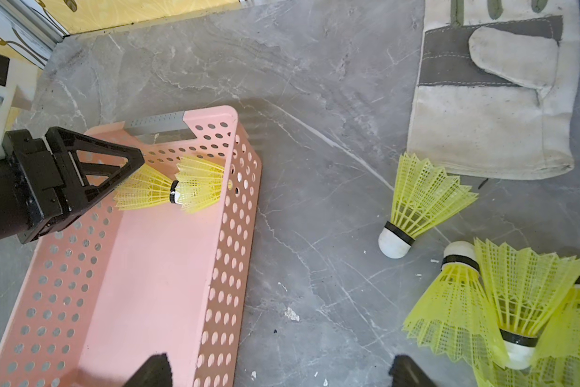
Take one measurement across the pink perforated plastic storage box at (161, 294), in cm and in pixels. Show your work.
Real size: about 21.9 cm
Edges: (26, 276), (243, 305)
Size in pixels = sqrt((243 - 26)^2 + (305 - 276)^2) = 219 px
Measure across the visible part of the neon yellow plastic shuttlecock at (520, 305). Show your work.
Real size: about 8.0 cm
Edges: (509, 367), (532, 249)
Size in pixels = sqrt((532 - 509)^2 + (367 - 249)^2) = 120 px
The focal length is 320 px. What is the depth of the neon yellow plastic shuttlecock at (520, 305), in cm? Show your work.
Distance = focal length * real size / size in pixels = 320 * 8.0 / 120 = 21.3 cm
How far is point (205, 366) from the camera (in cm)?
24.0
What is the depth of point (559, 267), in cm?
20.8
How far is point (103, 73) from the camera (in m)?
0.570
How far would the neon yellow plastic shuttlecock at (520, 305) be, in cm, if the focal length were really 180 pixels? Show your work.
Distance = focal length * real size / size in pixels = 180 * 8.0 / 120 = 12.0 cm
